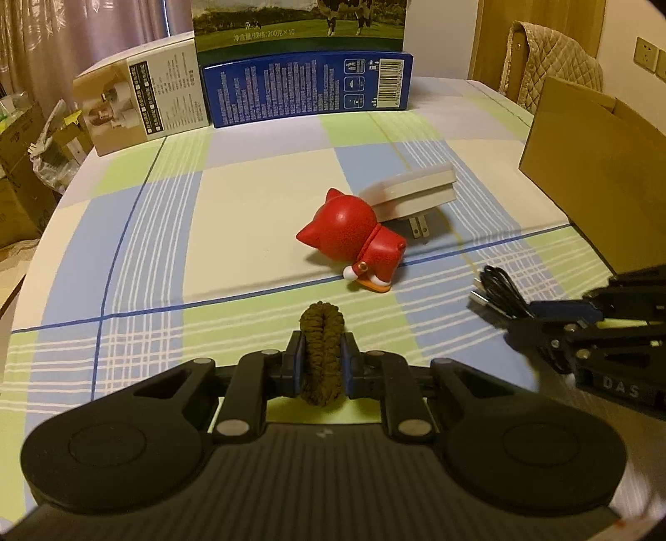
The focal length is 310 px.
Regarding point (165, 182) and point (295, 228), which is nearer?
point (295, 228)

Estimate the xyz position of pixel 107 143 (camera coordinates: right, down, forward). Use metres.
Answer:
(-0.301, -0.166, 0.330)

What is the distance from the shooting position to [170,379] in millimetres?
81

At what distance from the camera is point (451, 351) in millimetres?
172

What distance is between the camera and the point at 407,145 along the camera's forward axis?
33.1 centimetres

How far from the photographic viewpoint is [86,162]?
33.6 cm

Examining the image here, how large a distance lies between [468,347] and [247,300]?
5.70 inches

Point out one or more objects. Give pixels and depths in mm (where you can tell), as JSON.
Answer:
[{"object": "checked tablecloth", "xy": [137, 233], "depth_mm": 240}, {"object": "red cat figurine", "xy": [354, 237], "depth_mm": 192}, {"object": "brown hair tie", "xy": [321, 354]}, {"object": "cardboard box", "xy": [600, 183]}, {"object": "white plug adapter", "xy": [410, 192], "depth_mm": 191}]

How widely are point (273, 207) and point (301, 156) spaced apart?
85mm

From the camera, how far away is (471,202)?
0.264m

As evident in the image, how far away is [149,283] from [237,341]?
8.8 centimetres

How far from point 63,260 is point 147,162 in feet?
0.525

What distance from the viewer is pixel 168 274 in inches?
8.33

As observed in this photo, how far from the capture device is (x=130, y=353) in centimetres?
16.8

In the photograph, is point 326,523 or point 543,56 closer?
point 326,523

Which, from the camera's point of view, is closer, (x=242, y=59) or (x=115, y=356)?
(x=115, y=356)

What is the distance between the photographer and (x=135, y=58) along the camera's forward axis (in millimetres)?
265

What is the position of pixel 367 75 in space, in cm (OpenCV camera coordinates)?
(5.6, -24.6, 35.0)
